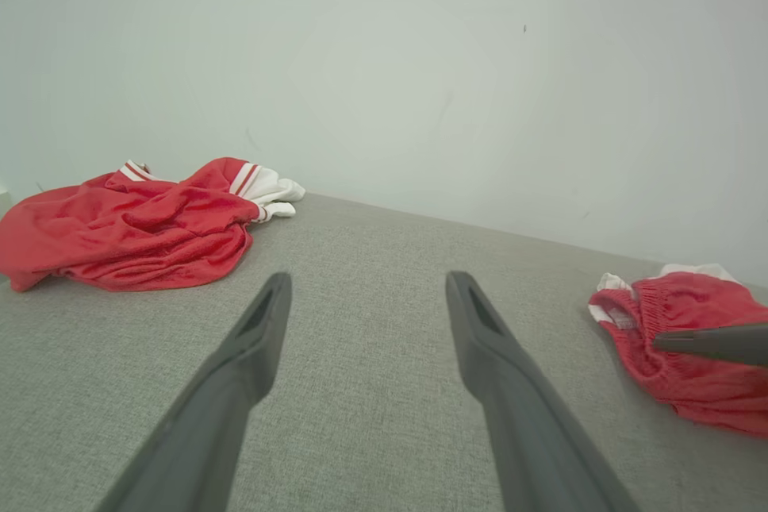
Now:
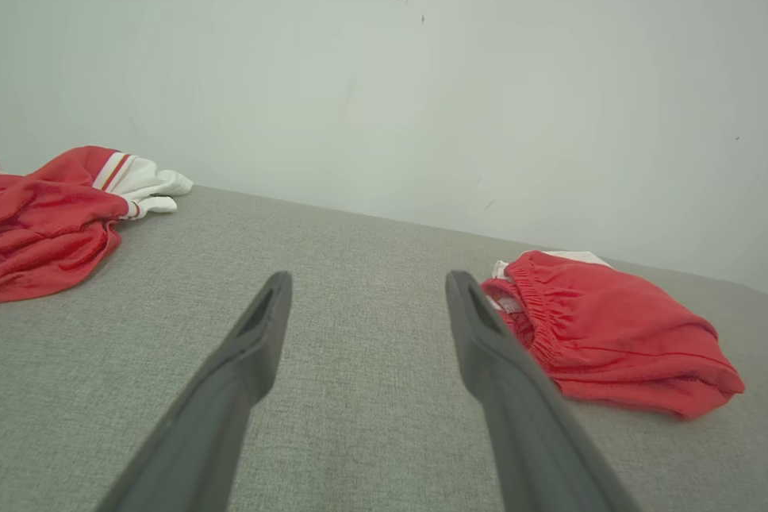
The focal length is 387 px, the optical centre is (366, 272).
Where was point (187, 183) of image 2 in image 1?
[301, 191]
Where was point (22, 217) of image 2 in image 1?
[178, 217]
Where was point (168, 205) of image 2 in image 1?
[288, 210]
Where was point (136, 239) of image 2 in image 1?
[265, 239]
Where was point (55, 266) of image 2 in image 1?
[205, 260]
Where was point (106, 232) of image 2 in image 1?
[244, 233]
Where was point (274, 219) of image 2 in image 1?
[379, 225]
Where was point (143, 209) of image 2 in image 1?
[269, 213]
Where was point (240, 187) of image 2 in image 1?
[338, 193]
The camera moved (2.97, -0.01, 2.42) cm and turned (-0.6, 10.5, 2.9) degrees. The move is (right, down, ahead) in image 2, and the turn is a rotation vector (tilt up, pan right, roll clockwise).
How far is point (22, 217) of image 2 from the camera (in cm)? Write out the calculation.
In image 1: (178, 217)
Lens distortion: too large to triangulate
Depth ≈ 27.9 cm
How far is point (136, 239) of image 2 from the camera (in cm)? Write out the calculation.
In image 1: (265, 239)
Lens distortion: small
With the camera's turn undone = (265, 239) rotated by (0.6, -10.5, -2.9) degrees = (183, 240)
Disparity in x = 183 - 136 = 47 px
Pixels from centre = 183 - 366 = -183 px
Depth = (focal length * move right - pixels from centre * move ahead) / disparity = (387 * 2.97 - (-183) * 2.42) / 47 = (1149.39 - (-442.86)) / 47 = 1592.25 / 47 = 33.9 cm
